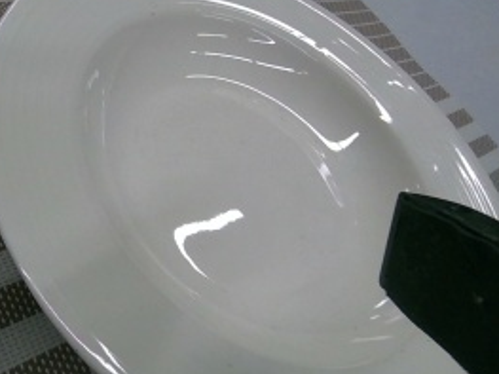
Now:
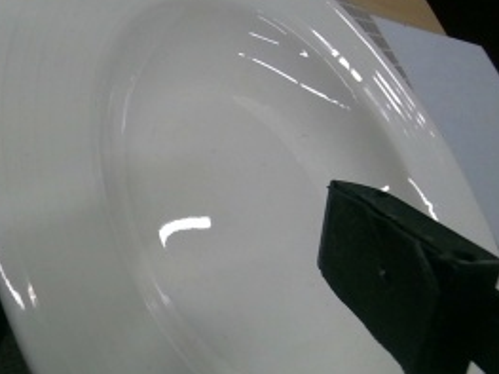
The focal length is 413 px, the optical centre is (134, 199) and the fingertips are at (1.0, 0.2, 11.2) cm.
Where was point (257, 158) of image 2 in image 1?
[237, 137]
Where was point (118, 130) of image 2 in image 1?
[100, 143]
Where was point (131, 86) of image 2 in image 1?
[104, 99]
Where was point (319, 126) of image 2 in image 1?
[293, 96]
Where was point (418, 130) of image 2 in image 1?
[393, 86]
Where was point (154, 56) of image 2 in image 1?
[121, 68]
